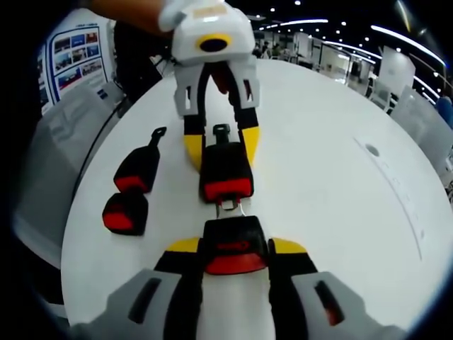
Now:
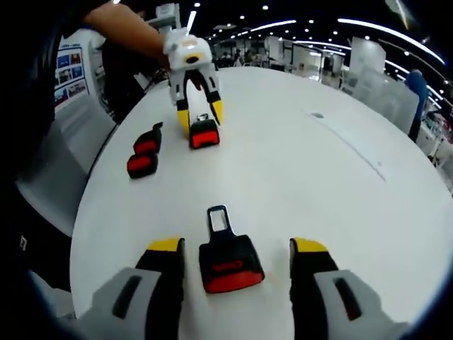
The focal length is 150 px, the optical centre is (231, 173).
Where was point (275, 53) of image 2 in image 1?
[304, 50]
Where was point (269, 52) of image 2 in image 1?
[298, 49]
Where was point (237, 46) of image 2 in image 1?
[265, 38]
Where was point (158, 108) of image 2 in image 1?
[168, 100]
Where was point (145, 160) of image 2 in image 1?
[124, 221]
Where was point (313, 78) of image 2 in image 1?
[339, 81]
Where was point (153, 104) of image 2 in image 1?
[165, 94]
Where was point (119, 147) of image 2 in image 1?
[109, 158]
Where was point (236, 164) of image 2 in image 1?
hidden
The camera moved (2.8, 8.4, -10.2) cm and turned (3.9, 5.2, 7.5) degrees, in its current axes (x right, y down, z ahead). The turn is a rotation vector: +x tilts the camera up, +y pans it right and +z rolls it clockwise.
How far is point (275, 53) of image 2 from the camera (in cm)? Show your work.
Match in image 1: (304, 50)
Lens distortion: too large to triangulate
Depth by eye: about 423.3 cm
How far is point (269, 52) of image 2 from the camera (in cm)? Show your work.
Match in image 1: (298, 49)
Lens distortion: too large to triangulate
Depth by eye: about 426.0 cm
